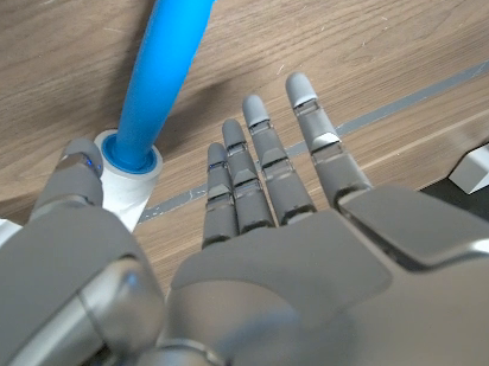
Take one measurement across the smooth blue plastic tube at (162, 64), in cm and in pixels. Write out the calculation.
Actual size ≈ 2.8 cm
Opposite edges: (138, 56), (186, 73)
Size in pixels = √((186 − 138)² + (73 − 56)²) = 51 px
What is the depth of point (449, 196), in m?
0.508
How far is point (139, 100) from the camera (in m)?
0.156
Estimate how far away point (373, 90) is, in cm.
28.0
